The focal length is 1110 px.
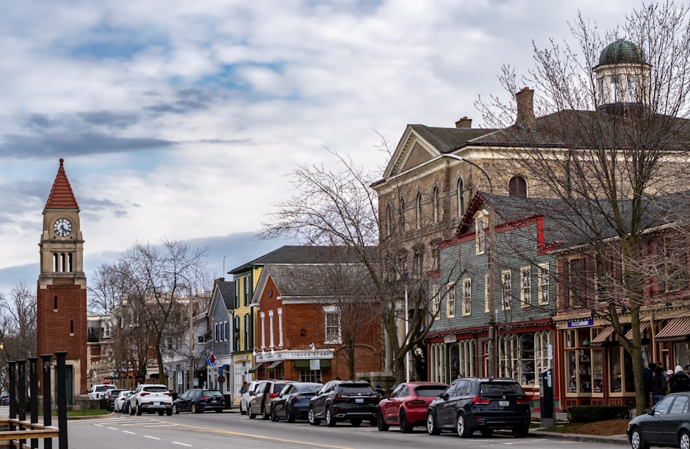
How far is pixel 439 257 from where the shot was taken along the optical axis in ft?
167

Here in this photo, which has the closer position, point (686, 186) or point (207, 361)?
point (686, 186)

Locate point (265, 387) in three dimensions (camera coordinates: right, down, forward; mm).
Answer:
(-3328, 6889, 46938)

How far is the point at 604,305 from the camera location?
37000 millimetres

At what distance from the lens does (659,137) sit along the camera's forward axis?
2750 cm

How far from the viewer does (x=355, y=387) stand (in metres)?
38.6

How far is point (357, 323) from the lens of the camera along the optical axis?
52.9 m

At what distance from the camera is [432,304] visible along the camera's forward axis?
170 feet

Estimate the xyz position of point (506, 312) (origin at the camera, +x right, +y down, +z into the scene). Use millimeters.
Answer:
(6141, 3340, 42469)

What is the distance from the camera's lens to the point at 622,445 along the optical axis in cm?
2619

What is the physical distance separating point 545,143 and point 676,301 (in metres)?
7.24

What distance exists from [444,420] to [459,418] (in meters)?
1.07

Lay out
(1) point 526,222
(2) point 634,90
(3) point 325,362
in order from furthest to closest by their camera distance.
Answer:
(3) point 325,362, (1) point 526,222, (2) point 634,90

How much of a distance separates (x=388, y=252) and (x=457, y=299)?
22.4 feet

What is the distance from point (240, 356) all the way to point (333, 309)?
14651 mm

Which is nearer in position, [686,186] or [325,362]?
[686,186]

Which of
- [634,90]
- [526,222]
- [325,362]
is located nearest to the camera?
[634,90]

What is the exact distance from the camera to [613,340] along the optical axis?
37.3 m

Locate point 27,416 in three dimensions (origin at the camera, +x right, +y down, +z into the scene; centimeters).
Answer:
(-1548, 934, 5428)

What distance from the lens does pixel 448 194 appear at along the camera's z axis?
189 ft

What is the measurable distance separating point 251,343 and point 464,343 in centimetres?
3048

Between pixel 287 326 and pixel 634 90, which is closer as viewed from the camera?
pixel 634 90

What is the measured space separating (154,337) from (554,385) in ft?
140
